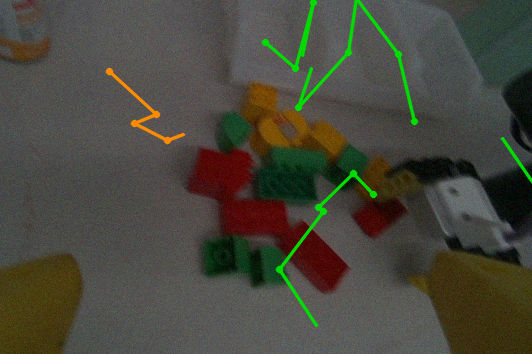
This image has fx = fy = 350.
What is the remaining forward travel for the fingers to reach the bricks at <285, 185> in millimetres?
240 mm
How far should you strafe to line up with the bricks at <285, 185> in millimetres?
Right: 36 mm
